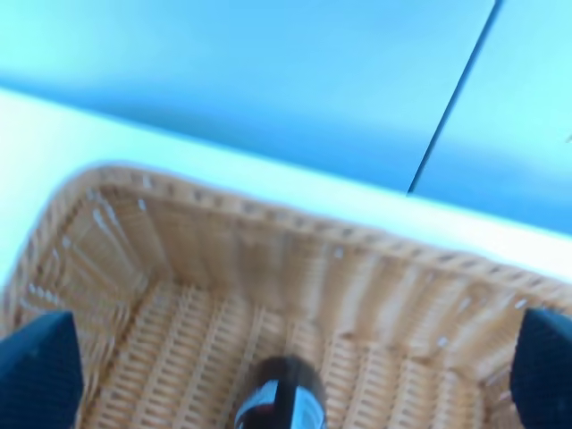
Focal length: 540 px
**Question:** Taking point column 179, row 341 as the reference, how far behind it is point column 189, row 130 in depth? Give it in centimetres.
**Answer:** 8.4

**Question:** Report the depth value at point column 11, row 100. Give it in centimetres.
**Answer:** 39.7

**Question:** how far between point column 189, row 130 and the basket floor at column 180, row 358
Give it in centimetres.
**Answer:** 17.2

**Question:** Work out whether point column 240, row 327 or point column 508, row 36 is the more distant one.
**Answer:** point column 240, row 327

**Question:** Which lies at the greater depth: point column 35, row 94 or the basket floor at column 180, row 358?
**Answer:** point column 35, row 94

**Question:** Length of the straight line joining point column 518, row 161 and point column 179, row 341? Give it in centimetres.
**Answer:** 24.0

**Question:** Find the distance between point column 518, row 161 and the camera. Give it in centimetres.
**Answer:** 34.9

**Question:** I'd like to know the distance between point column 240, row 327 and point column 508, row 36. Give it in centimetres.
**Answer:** 21.4

